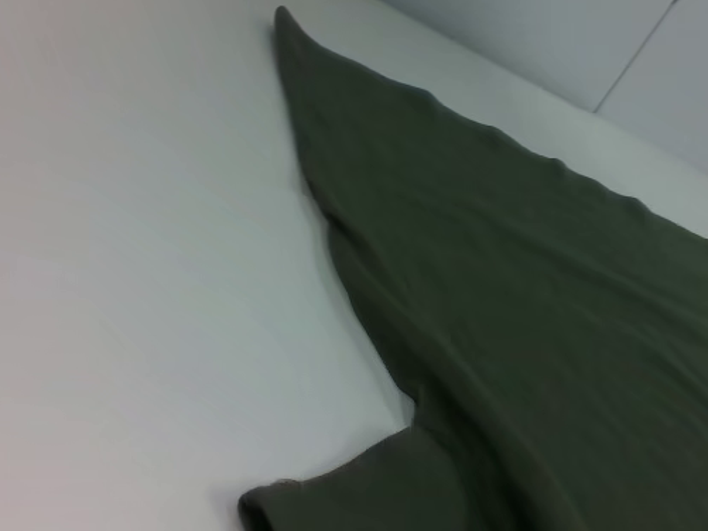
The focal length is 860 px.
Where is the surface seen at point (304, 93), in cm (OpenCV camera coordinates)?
(-3.1, -10.7, 53.3)

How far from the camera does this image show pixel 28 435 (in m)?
0.212

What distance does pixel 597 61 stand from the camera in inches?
40.55

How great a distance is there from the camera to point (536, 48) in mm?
1012

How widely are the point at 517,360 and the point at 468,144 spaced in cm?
29.0

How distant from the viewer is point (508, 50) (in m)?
1.007

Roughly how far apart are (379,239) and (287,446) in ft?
0.565

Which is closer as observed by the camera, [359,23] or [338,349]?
[338,349]

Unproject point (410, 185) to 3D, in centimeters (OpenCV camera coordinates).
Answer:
(3.3, -4.7, 50.2)

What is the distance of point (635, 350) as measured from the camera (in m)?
0.472

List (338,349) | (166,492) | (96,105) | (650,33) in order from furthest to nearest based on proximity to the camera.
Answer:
(650,33), (96,105), (338,349), (166,492)

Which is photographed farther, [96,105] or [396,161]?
[396,161]

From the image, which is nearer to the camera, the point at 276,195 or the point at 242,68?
the point at 276,195

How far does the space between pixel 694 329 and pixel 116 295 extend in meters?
0.406

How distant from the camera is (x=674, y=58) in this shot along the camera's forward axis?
104.3 cm

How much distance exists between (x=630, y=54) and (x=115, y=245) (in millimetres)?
878

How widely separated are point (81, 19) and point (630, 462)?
343 millimetres

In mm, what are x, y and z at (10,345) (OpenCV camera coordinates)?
(-92, 21, 233)

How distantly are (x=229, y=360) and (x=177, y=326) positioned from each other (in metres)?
0.020

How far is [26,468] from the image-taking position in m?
0.204

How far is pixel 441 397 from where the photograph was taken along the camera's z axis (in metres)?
0.315

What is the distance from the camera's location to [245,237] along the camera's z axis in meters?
0.349

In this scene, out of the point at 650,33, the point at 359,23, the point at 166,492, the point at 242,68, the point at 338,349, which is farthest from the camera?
the point at 650,33
